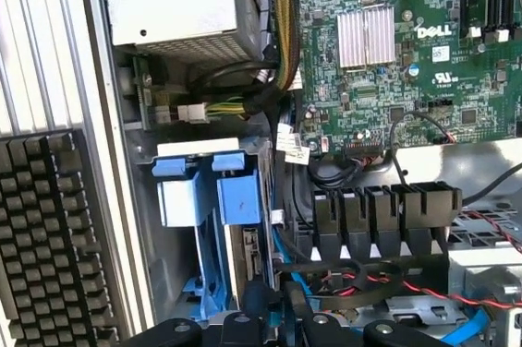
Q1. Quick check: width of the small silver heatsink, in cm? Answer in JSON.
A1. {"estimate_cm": 4.3}

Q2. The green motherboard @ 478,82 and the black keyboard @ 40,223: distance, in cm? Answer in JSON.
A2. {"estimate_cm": 42.4}

